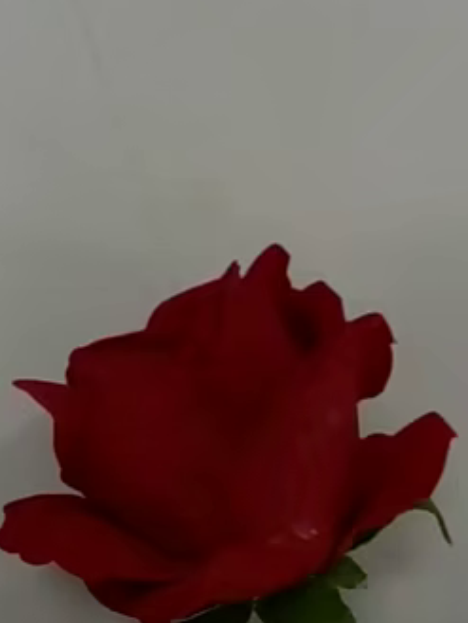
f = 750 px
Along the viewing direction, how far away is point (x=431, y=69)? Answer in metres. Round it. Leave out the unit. 0.25
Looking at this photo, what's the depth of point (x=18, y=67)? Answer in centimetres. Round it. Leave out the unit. 21
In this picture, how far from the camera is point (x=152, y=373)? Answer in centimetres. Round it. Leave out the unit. 13
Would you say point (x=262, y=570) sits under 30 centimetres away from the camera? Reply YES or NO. YES
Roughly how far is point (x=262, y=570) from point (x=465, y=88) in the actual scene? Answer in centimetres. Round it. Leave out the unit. 18
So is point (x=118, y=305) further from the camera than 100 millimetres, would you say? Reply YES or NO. YES
